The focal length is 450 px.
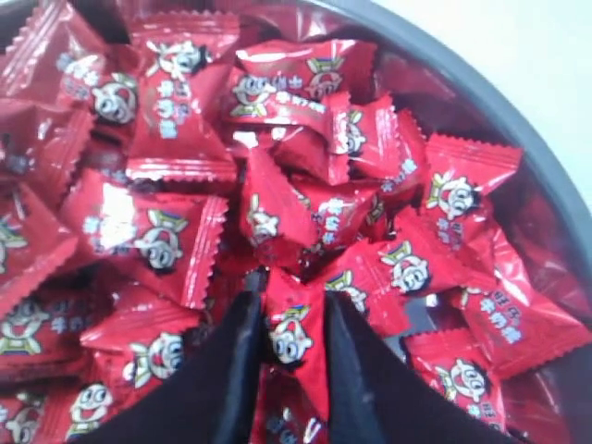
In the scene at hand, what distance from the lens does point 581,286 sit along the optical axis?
0.429ft

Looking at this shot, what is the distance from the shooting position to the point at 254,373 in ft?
0.26

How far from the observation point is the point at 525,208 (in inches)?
5.49

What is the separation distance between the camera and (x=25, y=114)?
11.2 centimetres

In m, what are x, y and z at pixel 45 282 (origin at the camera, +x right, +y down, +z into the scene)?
(-0.062, 0.020, 0.114)

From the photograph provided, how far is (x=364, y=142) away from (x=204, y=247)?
5.7cm

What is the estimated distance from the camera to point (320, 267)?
0.448 feet

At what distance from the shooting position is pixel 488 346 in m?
0.14

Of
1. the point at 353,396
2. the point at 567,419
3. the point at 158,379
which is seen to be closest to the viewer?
the point at 353,396

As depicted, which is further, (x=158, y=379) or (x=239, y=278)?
(x=239, y=278)

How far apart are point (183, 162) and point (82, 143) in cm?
2.6

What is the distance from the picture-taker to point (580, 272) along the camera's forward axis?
5.15 inches

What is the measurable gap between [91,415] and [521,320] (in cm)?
11.9

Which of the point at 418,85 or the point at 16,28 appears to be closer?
the point at 16,28

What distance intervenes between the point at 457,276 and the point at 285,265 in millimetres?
54

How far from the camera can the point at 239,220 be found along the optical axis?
131mm

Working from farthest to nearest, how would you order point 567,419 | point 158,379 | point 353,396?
point 567,419, point 158,379, point 353,396

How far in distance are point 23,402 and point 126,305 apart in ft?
0.11

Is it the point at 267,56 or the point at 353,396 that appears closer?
the point at 353,396

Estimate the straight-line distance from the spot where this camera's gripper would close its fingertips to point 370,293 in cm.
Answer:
2.7

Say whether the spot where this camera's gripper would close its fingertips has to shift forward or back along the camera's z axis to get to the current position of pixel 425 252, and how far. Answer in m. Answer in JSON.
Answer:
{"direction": "forward", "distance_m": 0.020}

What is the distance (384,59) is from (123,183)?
0.277 feet

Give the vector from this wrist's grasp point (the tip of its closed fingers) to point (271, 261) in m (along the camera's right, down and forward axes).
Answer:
(-0.006, -0.015, 0.011)

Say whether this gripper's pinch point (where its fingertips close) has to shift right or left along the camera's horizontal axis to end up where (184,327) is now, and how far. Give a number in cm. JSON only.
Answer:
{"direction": "left", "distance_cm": 2.8}

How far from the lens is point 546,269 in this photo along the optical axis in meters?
0.14

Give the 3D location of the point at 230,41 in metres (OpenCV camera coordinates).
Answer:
(-0.017, -0.042, 0.120)

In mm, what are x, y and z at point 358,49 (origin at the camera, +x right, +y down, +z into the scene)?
(19, -44, 133)
